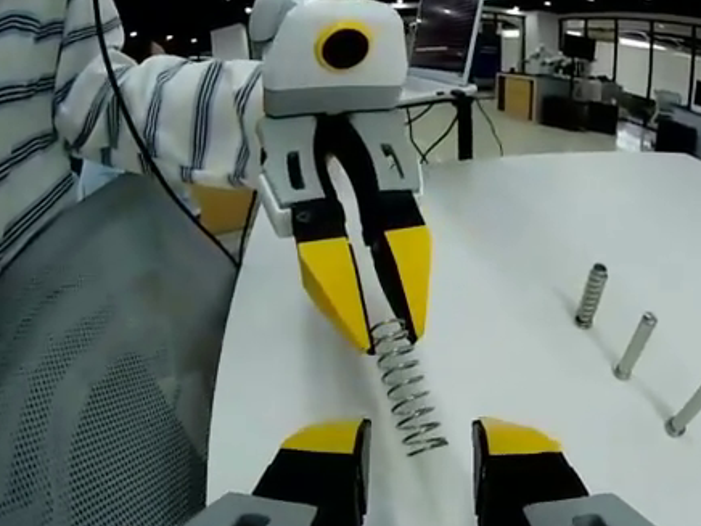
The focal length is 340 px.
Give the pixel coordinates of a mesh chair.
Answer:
(65, 365)

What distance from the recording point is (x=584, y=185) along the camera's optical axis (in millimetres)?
465

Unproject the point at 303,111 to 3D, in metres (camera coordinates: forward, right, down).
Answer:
(0.170, -0.028, -0.080)

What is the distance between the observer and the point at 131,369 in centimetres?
22.4

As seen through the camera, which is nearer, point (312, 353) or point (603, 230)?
point (312, 353)

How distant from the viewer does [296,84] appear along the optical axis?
0.501ft

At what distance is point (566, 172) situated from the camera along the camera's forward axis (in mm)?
520

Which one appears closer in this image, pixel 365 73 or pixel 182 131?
pixel 365 73

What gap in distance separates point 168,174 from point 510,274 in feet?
1.134

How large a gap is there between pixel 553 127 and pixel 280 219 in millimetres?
4957

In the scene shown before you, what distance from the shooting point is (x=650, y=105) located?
302.7 centimetres

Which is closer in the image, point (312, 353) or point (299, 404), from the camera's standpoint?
point (299, 404)

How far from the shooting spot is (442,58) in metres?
0.542

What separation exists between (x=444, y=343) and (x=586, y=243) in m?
0.231

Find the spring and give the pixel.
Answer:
(404, 388)

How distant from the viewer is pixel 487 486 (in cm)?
6.4

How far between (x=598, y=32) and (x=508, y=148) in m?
3.629

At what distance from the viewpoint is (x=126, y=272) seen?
10.56 inches

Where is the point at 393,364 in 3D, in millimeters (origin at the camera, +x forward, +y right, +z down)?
(125, 16, 39)
